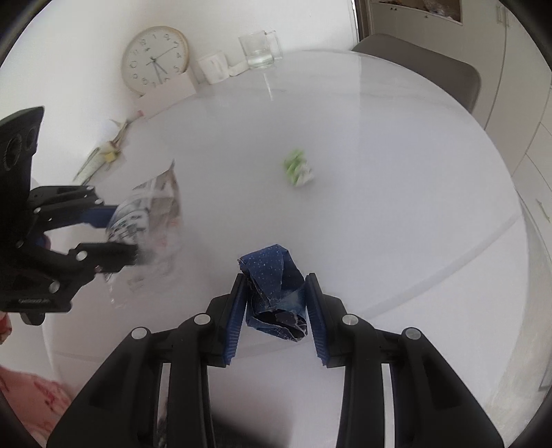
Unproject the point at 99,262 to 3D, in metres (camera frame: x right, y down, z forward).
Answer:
(-0.100, 0.020, 0.090)

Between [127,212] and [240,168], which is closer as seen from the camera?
[127,212]

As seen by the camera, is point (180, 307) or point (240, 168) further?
point (240, 168)

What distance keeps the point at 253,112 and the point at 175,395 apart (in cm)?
43.1

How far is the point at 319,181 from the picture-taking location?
0.251 meters

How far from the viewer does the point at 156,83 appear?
50.4cm

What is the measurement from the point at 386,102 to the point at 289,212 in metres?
0.299

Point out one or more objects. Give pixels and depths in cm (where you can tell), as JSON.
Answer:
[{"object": "glass", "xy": [259, 48]}, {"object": "white mug", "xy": [214, 67], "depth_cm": 48.6}, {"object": "clock", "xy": [155, 58]}, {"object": "crumpled blue wrapper", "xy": [272, 296], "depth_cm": 9.8}]

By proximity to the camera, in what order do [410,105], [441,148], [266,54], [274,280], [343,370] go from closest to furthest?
[274,280]
[343,370]
[441,148]
[410,105]
[266,54]

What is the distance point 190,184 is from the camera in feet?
1.007

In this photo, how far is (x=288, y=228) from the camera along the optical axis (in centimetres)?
22.9

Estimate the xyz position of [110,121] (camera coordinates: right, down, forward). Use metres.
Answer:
(-0.646, -0.421, 0.573)

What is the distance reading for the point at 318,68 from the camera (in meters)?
0.444

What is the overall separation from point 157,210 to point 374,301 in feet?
0.617

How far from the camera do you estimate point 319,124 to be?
1.009 feet

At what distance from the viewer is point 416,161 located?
233 mm

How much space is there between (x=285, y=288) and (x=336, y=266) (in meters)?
0.109

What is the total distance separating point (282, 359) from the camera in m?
0.165
